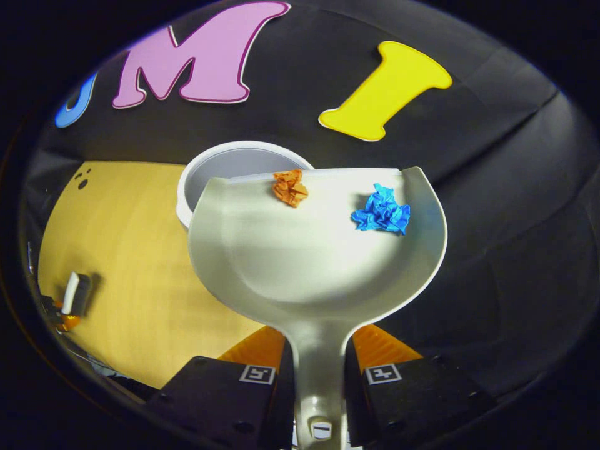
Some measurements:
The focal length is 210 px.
For this photo, is the dustpan near (305, 256) or pixel (232, 110) closer to the camera? The dustpan near (305, 256) is closer.
What distance separates pixel (267, 190) from the camera? [cm] Maybe 19.0 cm.
distance from the orange paper wad near (289, 186) to the blue paper wad near (382, 211)? [cm] 8.7 cm or so.
From this vantage point, how far off is the orange paper wad near (289, 186)? [cm] The orange paper wad near (289, 186) sits about 18.0 cm away.
Who's farther from the camera here, pixel (154, 296) or the blue paper wad near (382, 211)? My answer is pixel (154, 296).
what depth is pixel (317, 259) at
[cm] Somewhere near 16.2 cm.
Which is the closer of the two, pixel (170, 222) or pixel (277, 129)? Closer: pixel (277, 129)
